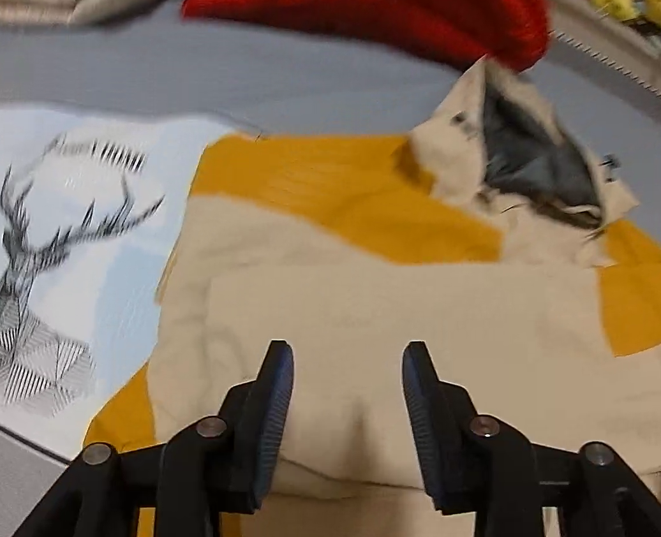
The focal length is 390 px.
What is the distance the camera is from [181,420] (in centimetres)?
19.7

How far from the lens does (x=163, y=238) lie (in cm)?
28.6

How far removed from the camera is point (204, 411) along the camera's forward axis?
0.201 metres

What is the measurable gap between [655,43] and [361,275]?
1.311 metres

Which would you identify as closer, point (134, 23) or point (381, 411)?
point (381, 411)

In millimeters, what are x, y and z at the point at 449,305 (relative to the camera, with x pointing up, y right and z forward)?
(-27, 86, 276)

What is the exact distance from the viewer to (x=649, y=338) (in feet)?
0.927

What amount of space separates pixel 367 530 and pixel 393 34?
1.926 ft

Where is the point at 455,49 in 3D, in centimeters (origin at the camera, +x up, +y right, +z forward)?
(32.3, 18.2, 49.7)

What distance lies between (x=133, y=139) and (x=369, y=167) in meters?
0.231

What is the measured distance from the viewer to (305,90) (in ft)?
1.379

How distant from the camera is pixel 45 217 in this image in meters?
0.271

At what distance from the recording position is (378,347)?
251mm

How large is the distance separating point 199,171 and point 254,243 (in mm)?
92

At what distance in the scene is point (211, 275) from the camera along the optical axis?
0.795 feet

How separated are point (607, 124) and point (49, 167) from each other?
0.864m

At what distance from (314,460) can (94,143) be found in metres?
0.339

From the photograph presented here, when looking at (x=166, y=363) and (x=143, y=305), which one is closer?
(x=166, y=363)

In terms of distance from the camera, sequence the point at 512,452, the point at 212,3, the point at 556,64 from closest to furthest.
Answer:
the point at 512,452 < the point at 212,3 < the point at 556,64

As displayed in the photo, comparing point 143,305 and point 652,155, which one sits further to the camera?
point 652,155

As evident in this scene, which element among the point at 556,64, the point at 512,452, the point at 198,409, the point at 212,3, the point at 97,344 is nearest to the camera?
the point at 512,452

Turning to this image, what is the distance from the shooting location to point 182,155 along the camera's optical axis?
1.095ft

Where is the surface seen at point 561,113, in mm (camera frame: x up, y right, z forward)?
(257, 386, 540)
